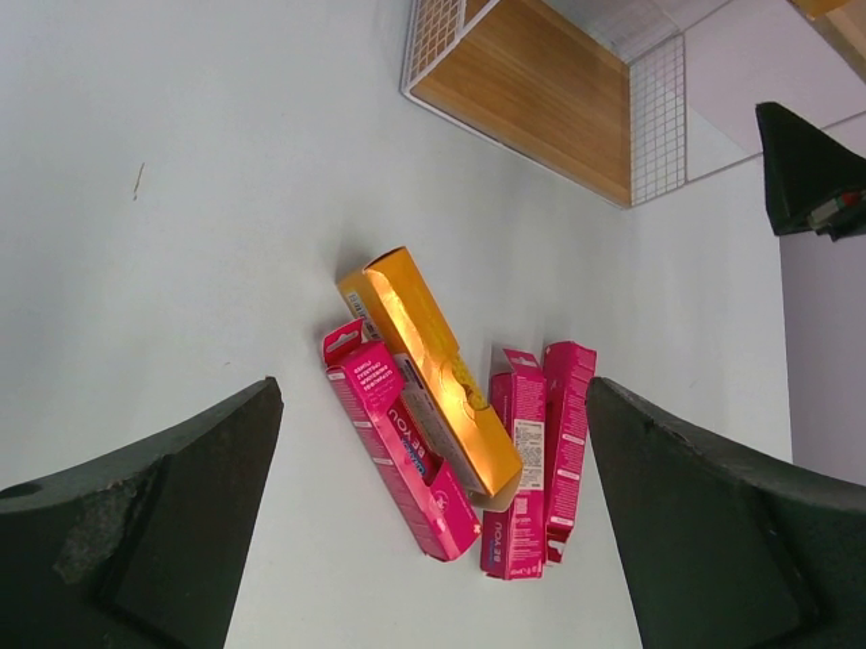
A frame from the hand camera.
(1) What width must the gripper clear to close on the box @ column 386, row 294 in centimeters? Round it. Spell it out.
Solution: Five centimetres
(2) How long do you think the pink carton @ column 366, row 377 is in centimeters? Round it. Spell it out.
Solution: Eighteen centimetres
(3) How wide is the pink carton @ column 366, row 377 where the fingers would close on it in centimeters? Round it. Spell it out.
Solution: Four centimetres
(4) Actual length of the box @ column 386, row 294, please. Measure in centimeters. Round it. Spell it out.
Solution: Twenty centimetres
